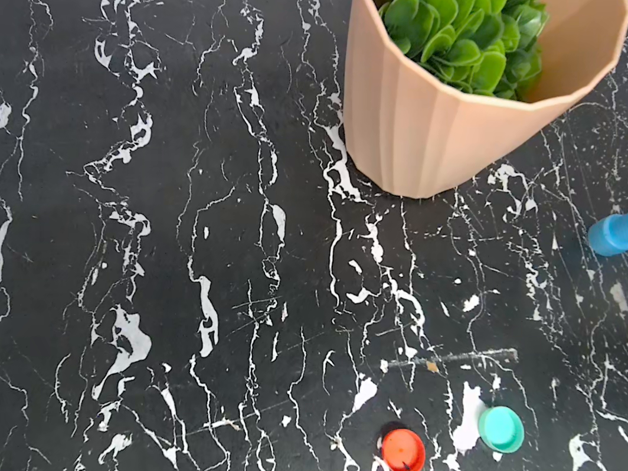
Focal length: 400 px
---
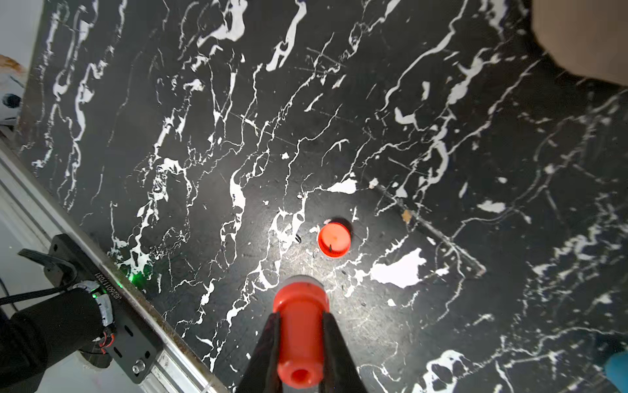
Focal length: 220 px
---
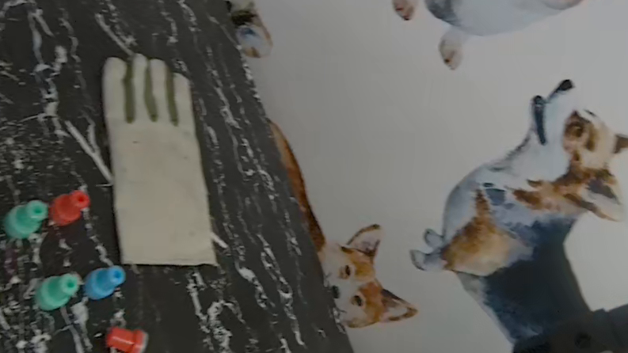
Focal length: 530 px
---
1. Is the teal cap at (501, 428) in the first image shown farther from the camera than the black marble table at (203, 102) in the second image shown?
Yes.
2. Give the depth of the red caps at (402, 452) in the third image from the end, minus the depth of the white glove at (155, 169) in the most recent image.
-0.364 meters.
